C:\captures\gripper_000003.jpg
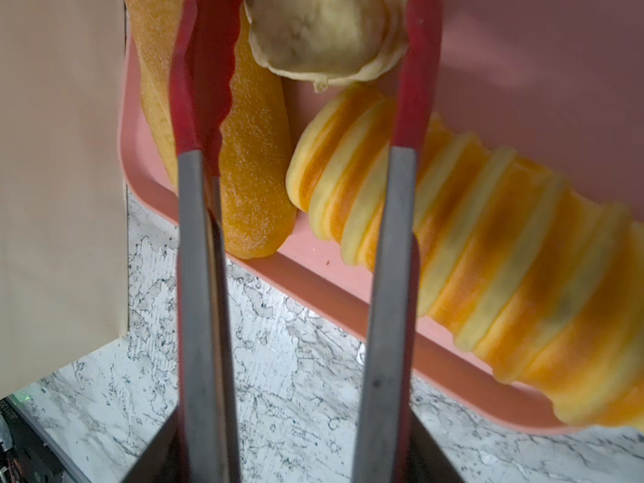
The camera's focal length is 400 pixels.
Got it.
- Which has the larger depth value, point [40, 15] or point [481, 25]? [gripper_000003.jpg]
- Point [40, 15]
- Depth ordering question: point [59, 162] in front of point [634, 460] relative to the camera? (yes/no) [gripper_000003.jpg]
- No
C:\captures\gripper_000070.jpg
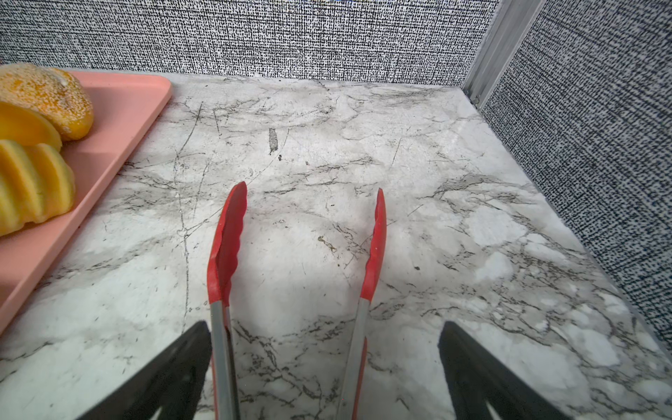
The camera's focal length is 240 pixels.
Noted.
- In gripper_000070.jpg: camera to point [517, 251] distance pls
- 205 millimetres
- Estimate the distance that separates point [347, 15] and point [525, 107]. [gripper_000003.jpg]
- 81 millimetres
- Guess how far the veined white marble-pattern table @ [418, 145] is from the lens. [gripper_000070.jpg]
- 286 millimetres
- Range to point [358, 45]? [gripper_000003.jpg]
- 107 millimetres
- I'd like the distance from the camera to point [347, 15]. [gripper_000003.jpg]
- 103 millimetres
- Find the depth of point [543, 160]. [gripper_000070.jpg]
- 313 millimetres
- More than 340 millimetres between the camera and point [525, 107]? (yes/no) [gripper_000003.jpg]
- No
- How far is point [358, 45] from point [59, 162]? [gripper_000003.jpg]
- 198 millimetres
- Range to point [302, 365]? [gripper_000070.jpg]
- 145 millimetres
